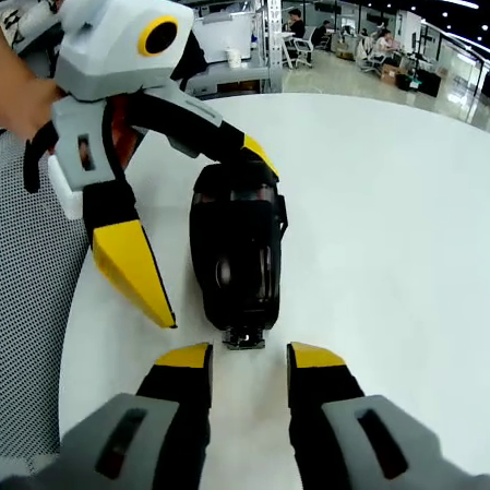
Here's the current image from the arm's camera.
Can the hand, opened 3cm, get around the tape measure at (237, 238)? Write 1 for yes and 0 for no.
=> 0
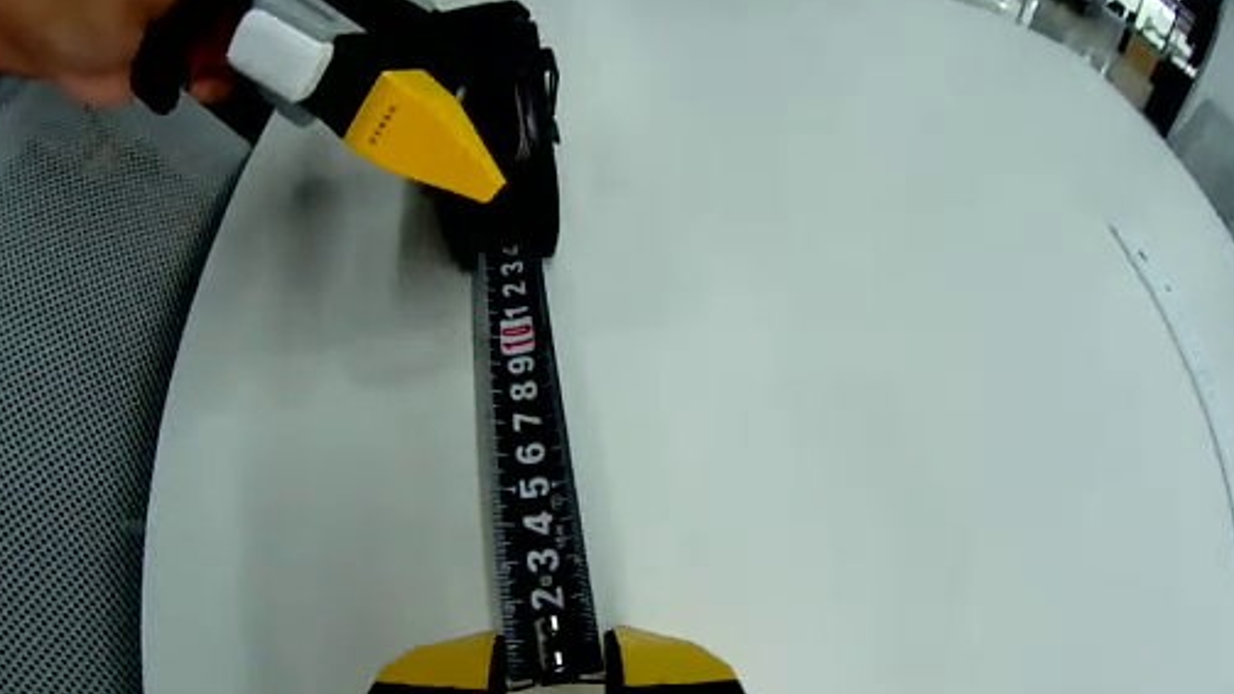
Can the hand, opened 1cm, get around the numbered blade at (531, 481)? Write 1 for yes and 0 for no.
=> 0
